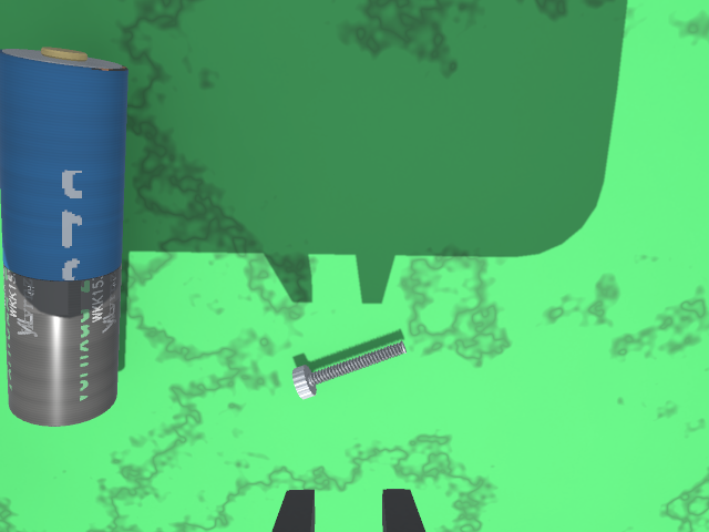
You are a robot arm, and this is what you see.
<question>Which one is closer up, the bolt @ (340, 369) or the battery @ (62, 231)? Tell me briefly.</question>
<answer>The closer one is the battery.</answer>
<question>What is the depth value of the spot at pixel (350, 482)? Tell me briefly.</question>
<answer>Estimated at 15 centimeters.</answer>
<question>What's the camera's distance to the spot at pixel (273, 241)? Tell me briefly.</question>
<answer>That's 13 centimeters.</answer>
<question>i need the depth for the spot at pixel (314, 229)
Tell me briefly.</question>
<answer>The depth is 13 centimeters.</answer>
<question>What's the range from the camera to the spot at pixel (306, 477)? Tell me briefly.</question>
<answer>The depth is 15 centimeters.</answer>
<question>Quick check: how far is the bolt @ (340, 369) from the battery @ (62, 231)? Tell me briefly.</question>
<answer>That's roughly 6 centimeters.</answer>
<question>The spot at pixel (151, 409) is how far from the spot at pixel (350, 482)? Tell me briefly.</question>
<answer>It comes to 5 centimeters.</answer>
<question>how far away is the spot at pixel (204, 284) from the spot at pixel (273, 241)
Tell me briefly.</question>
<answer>It's about 2 centimeters.</answer>
